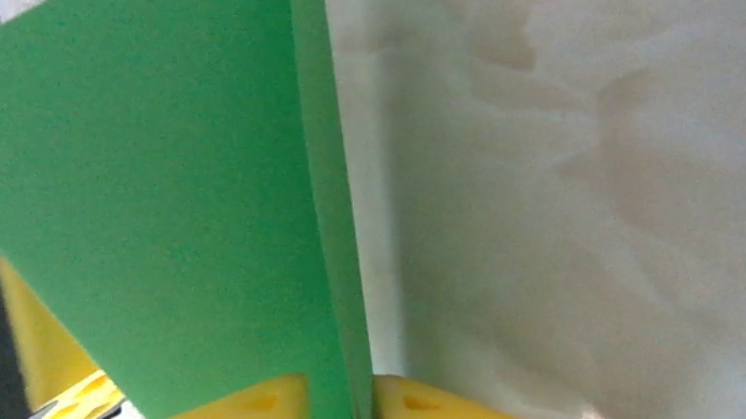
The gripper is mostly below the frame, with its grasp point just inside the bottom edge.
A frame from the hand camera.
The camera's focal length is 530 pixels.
Lining up the fingers on the green paper at pixel (x=116, y=133) means moving them 1 in left and 2 in up.
